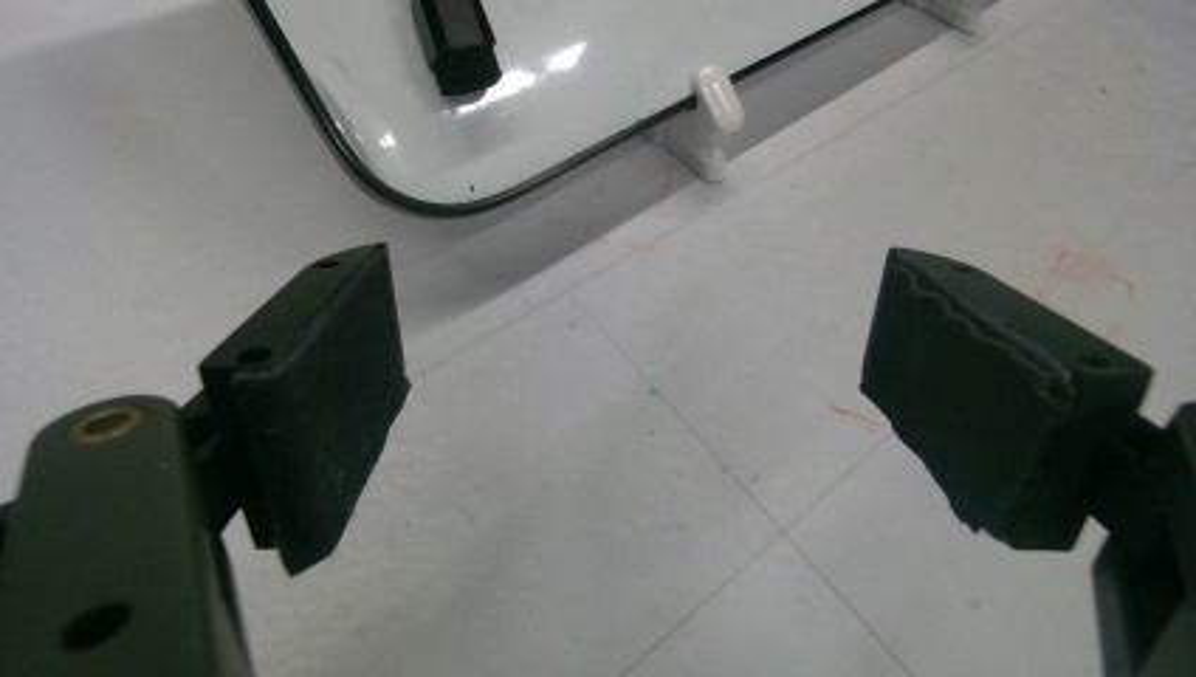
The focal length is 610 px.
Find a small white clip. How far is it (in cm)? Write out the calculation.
Position in the image: (692, 133)
Edge pixels: (683, 160), (735, 93)
Apparent span = √((735 - 683)² + (160 - 93)²) = 85 px
Actual span ≈ 3.0 cm
Distance from the camera = focal length · actual span / apparent span = 610 · 3.0 / 85 = 21.5 cm
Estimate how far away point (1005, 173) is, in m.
0.233
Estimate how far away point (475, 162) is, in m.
0.165
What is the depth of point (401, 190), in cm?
15.6
